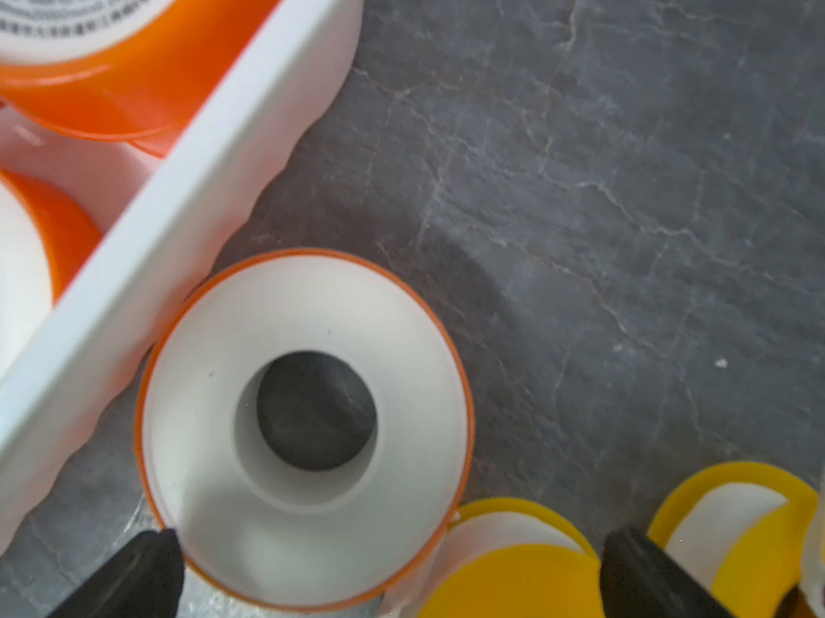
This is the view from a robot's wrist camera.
**which way do i move the gripper sideways to get away from the orange spool seen at (104, 45)?**
Right

**Would 5 cm of travel straight ahead put the fingertips short of the orange spool seen at (104, 45)? Write 1 for yes and 0 for no.**
0

**Which vertical direction, in this photo, should the gripper move to put distance between itself and the orange spool seen at (104, 45)?**
Down

